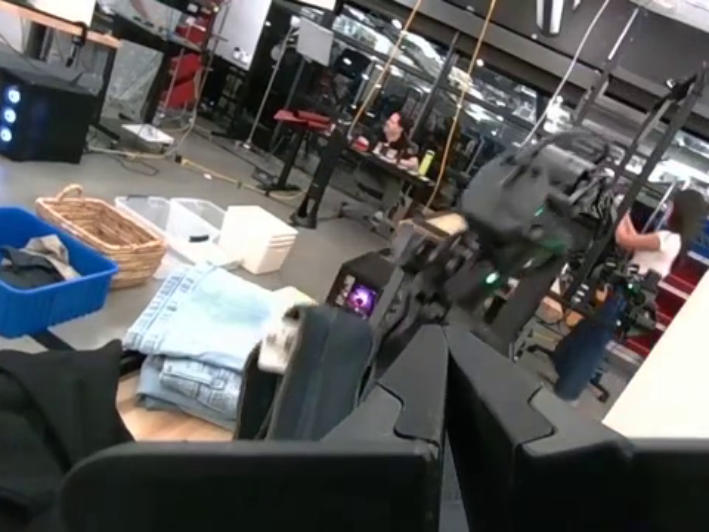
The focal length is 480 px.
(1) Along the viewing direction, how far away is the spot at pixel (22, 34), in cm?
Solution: 286.0 cm
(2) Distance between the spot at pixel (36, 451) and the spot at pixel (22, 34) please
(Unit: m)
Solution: 3.276 m
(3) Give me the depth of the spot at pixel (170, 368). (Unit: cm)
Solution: 56.1 cm
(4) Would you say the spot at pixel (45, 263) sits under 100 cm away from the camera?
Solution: no
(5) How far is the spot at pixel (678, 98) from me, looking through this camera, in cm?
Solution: 179.9 cm
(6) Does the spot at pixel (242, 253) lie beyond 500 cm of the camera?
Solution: no
